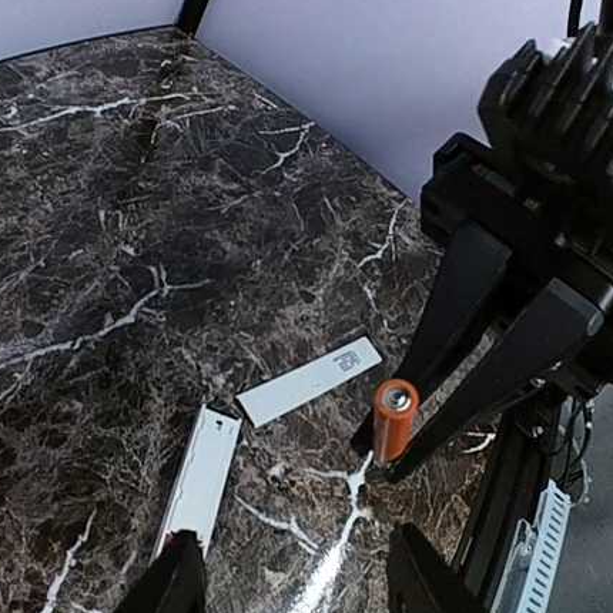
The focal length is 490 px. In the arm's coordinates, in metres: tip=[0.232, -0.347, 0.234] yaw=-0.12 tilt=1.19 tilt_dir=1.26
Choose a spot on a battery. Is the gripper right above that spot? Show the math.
Battery: pixel (398, 395)
Where the gripper would land: (138, 605)
Gap right in the picture ≈ 0.022 m
Gap up in the picture ≈ 0.036 m
Picture right, in the arm's axes = (cos(yaw), sin(yaw)) = (cos(-0.12), sin(-0.12)) = (0.993, -0.120)
Picture up, in the arm's axes = (-sin(yaw), cos(yaw)) = (0.120, 0.993)
Move = gap right × picture right + gap up × picture up = 0.022 × (0.993, -0.120) + 0.036 × (0.120, 0.993) = (0.026, 0.033) m
New position = tip + move = (0.232, -0.347) + (0.026, 0.033) = (0.258, -0.314) m
Length of the move = √(0.026² + 0.033²) = 0.042 m
Lined up (within 0.02 m)? 0.042 ≥ 0.02, so no
